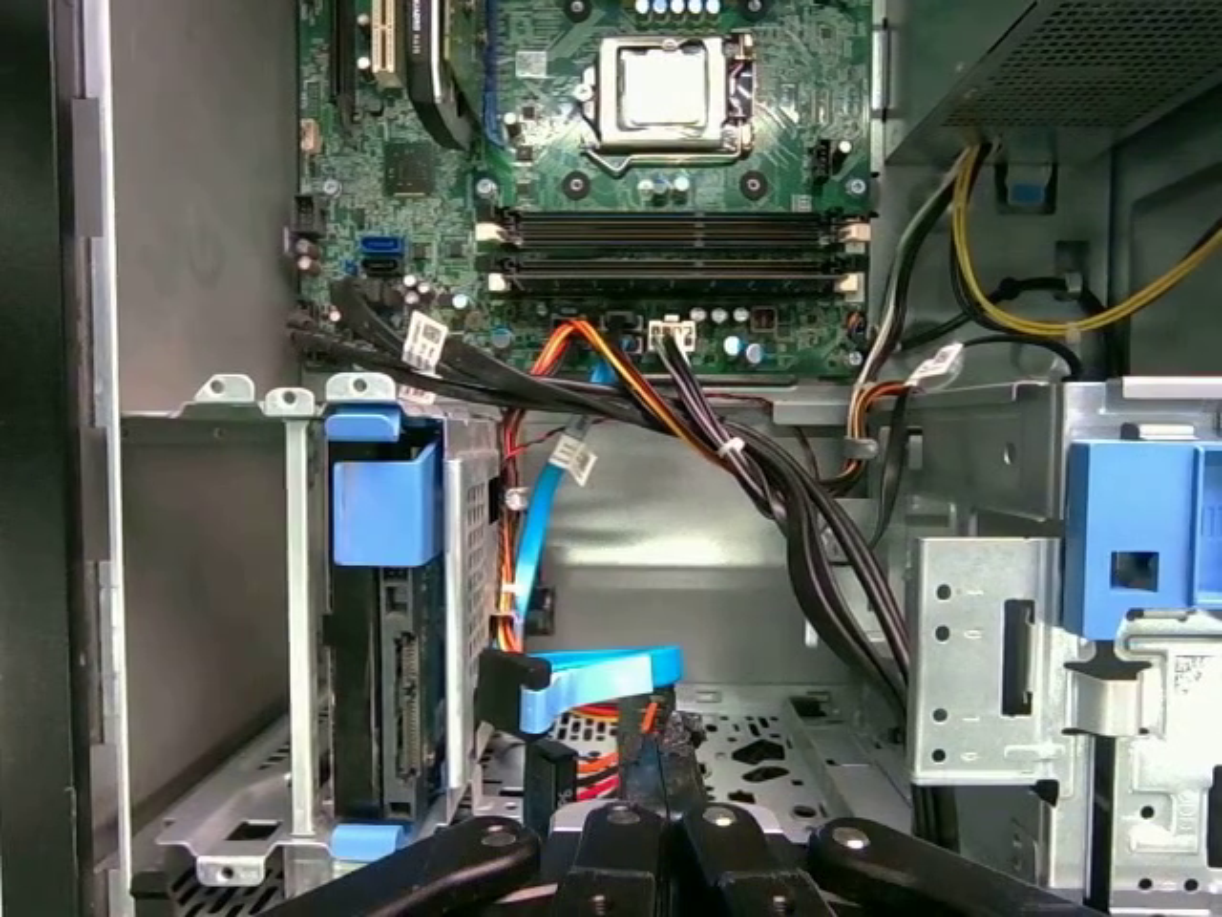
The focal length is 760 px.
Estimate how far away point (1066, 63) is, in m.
0.24
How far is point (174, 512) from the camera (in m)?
0.24
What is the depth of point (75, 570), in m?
0.17
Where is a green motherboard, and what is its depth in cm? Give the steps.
Pixel: (638, 167)
Edges: (300, 190), (871, 190)
Size in the image = 871 - 300 = 571 px
True size: about 24.3 cm
Distance = focal length * true size / size in the image = 760 * 24.3 / 571 = 32.3 cm
